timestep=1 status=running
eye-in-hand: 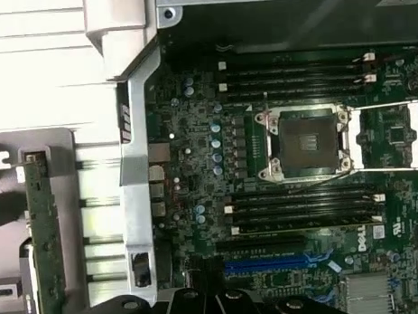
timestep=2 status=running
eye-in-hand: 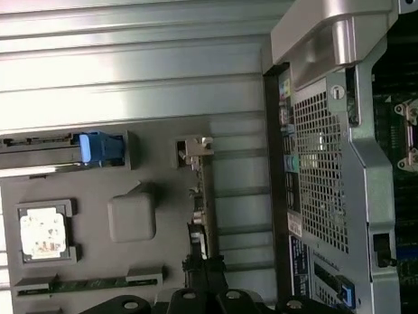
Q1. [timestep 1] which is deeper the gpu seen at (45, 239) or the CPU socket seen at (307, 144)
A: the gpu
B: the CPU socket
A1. B

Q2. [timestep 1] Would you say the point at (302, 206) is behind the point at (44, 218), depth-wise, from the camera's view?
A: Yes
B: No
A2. A

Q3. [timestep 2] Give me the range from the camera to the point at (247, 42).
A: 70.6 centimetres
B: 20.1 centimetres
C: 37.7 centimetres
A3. C

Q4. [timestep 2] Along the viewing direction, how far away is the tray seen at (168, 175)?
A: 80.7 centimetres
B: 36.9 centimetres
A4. B

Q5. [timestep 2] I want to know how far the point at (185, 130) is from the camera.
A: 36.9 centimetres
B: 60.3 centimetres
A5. A

